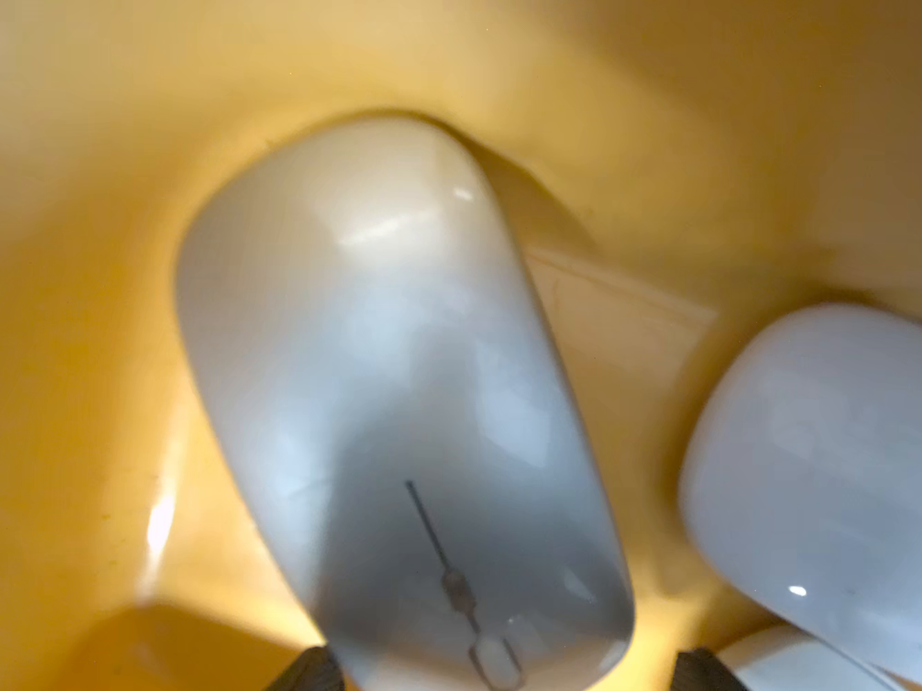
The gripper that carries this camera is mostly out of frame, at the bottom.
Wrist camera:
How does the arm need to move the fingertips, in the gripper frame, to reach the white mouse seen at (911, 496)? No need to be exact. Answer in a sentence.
You'd move 70 millimeters to the right, 38 millimeters up and 5 millimeters forward.
